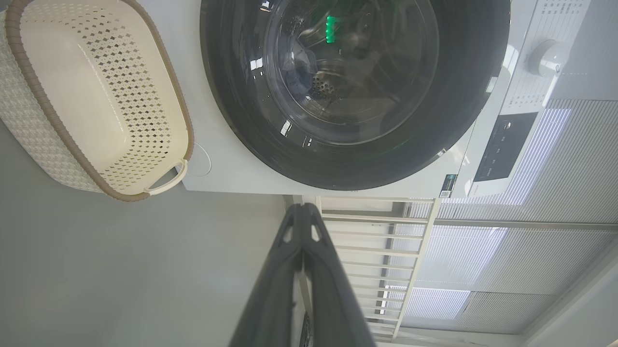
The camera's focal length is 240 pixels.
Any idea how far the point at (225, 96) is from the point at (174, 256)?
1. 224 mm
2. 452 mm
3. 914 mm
2. 452 mm
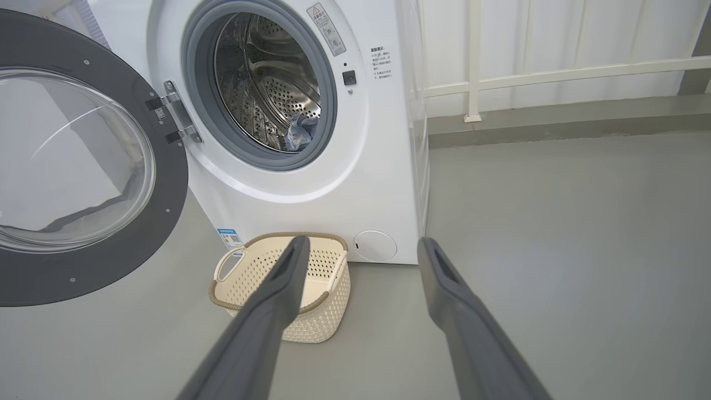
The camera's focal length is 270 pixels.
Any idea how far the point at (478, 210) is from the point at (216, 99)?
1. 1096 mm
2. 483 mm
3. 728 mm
3. 728 mm
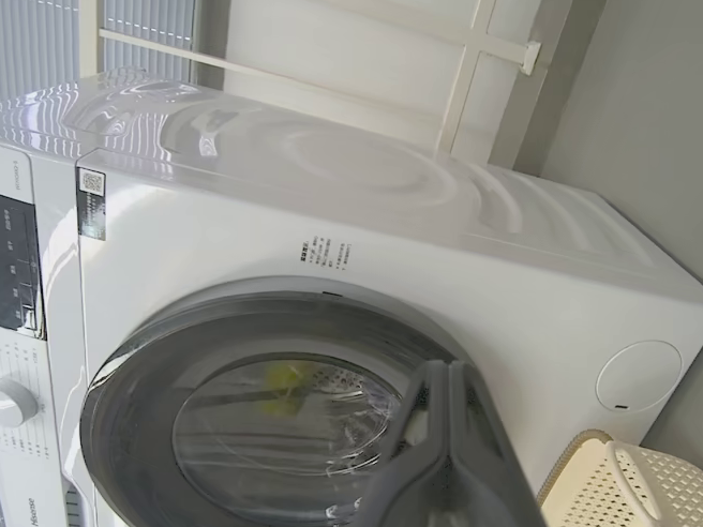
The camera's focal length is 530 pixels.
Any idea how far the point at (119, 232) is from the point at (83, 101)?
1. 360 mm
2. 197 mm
2. 197 mm
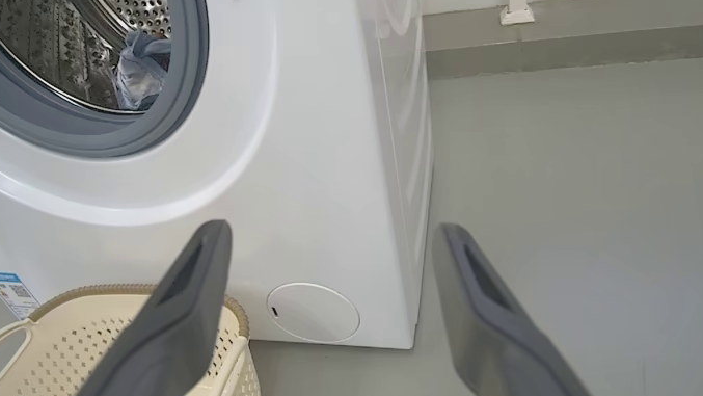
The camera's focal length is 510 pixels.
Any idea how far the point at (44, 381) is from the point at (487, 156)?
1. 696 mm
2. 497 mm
1. 696 mm
